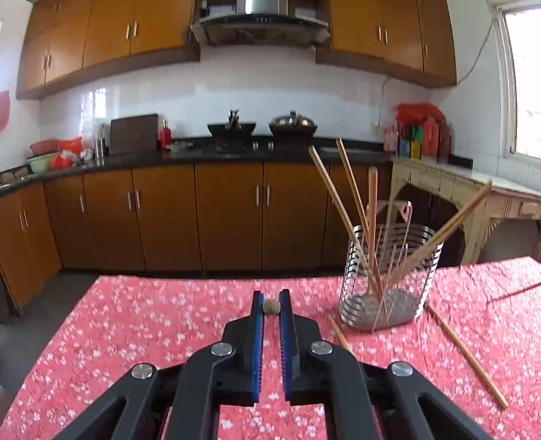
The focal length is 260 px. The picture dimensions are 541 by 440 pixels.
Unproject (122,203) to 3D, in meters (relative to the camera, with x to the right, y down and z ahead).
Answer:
(-0.850, -0.102, 1.309)

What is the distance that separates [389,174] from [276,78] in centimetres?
103.5

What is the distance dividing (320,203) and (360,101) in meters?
0.995

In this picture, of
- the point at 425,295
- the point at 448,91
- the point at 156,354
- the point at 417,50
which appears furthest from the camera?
the point at 448,91

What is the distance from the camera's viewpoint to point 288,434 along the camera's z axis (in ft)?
0.579

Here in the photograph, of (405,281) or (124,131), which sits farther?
(124,131)

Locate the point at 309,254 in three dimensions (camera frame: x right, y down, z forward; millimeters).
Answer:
(234, 205, 1540)

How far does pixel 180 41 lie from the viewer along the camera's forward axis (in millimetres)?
1219

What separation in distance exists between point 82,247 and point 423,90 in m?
2.915

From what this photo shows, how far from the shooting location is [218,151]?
4.728ft

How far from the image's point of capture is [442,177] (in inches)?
35.63

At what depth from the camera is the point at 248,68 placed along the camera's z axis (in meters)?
1.631

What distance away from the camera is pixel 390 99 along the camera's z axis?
178.1cm

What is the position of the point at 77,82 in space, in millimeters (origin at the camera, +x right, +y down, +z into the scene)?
(-1504, -1102, 1379)

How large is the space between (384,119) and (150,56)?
1.783 meters

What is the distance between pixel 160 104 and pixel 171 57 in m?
0.379

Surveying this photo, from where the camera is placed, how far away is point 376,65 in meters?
1.493

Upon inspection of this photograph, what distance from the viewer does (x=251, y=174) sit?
4.401 ft

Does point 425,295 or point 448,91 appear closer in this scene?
point 425,295

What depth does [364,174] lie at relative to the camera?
1396 millimetres

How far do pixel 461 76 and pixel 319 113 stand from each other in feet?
4.030

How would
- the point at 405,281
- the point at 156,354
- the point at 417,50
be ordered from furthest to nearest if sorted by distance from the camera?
1. the point at 417,50
2. the point at 405,281
3. the point at 156,354
